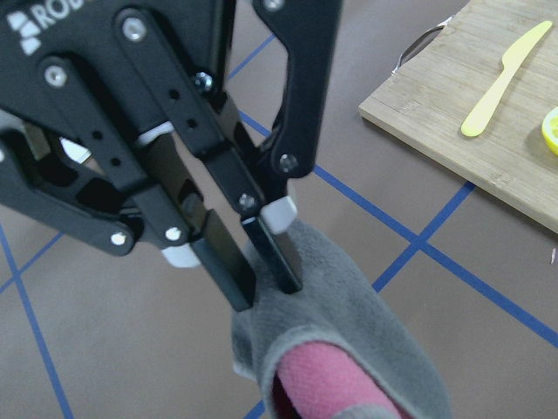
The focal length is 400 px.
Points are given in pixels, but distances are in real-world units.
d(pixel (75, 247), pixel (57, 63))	54.1 centimetres
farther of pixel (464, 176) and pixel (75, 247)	pixel (75, 247)
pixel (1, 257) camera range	62.6 centimetres
